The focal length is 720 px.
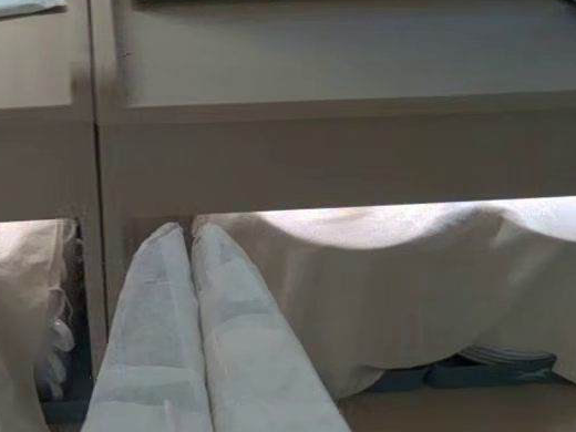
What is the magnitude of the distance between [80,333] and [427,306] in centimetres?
38.4

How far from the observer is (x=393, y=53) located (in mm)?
552

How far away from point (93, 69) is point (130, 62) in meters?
0.058

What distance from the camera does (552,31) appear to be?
60.1 cm

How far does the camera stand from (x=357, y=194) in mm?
566

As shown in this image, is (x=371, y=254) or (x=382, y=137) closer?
(x=382, y=137)

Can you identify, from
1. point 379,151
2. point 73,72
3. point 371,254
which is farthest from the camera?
point 371,254

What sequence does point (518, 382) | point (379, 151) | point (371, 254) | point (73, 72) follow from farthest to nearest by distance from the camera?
1. point (518, 382)
2. point (371, 254)
3. point (379, 151)
4. point (73, 72)

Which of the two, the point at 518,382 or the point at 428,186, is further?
the point at 518,382

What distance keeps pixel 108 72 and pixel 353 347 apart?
491 mm

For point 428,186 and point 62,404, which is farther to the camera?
point 62,404

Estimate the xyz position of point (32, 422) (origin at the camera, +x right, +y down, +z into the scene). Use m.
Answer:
(-0.284, 0.230, 0.751)

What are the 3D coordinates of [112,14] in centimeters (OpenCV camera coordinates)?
(-13.3, -15.1, 54.0)

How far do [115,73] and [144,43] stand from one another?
8.3 centimetres

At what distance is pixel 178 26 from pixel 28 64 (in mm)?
122

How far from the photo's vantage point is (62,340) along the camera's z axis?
2.502 ft

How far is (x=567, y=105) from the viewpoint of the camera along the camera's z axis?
55.0 cm

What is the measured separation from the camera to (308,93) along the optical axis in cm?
50.1

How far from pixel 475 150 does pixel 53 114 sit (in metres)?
0.300

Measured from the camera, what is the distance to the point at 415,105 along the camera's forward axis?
518mm

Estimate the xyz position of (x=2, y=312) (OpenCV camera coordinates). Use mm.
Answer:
(-300, 100, 713)

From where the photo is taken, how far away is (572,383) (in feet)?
3.196

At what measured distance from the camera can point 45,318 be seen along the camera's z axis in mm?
741
